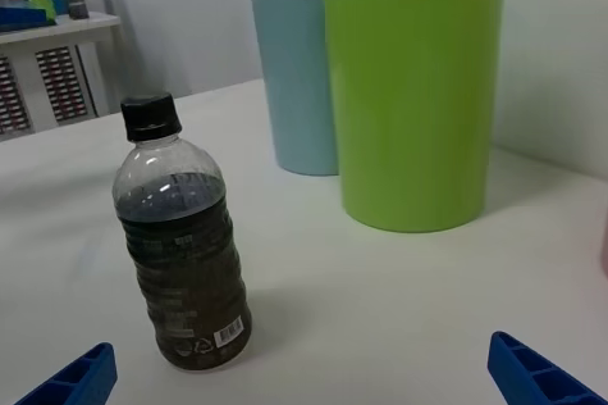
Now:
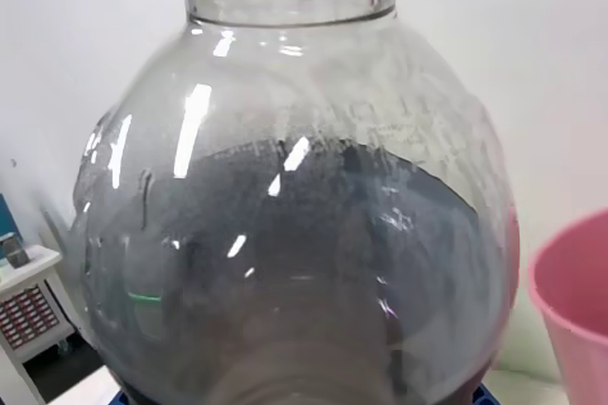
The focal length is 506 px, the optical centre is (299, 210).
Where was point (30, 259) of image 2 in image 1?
[88, 15]
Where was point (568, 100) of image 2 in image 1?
out of view
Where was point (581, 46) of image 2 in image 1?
out of view
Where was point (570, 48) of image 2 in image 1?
out of view
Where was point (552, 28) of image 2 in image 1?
out of view
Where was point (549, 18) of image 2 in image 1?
out of view
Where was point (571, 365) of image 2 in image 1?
out of view
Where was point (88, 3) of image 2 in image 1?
out of view
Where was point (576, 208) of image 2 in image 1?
out of view
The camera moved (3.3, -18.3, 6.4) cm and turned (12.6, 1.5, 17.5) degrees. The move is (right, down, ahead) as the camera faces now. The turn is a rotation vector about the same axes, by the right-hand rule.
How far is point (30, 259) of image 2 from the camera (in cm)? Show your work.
Match in image 1: (88, 15)
Lens distortion: small
With the camera's turn undone = (88, 15) rotated by (-12.6, -1.5, -17.5) degrees = (51, 202)
Disparity in y = 202 - 259 = -57 px
Pixels from centre = 202 - 210 = -8 px
Depth = (focal length × move down - pixels from centre × move ahead) / disparity = (506 × (-18.3) - (-8) × 6.4) / (-57) = (-9259.8 - (-51.2)) / (-57) = -9208.6 / (-57) = 161.6 cm
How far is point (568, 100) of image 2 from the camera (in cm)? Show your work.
Match in image 1: out of view, so can't triangulate
Depth by eye ≈ 37.4 cm
